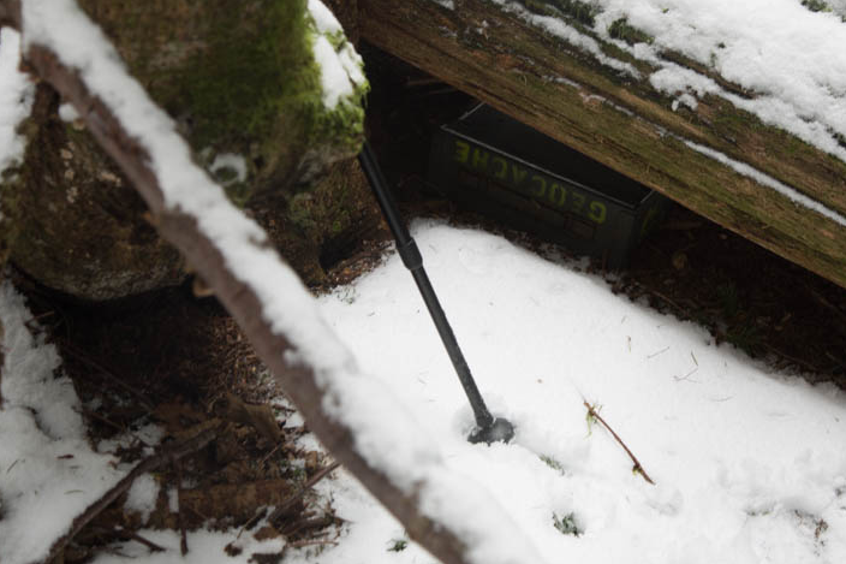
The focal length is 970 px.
Input: From the viewpoint of this shot, is the black pole shaft at x=423, y=280 under 2.5 m away? Reply YES or NO.
Output: YES
Input: What's the z-distance of the small stick at x=119, y=491 from the camera?
Output: ~1.18 m
Input: distance from camera to the spot at pixel x=582, y=336?
Output: ~1.54 m
Input: please estimate depth for the spot at pixel x=756, y=162
Output: ~1.36 m
Input: Check whether the spot at pixel x=71, y=42 lies at a greater depth than the spot at pixel x=178, y=99. Reply YES or NO.
Output: NO
Input: How distant is the spot at pixel x=756, y=162 from the small stick at x=119, y=491?
Output: ~0.94 m
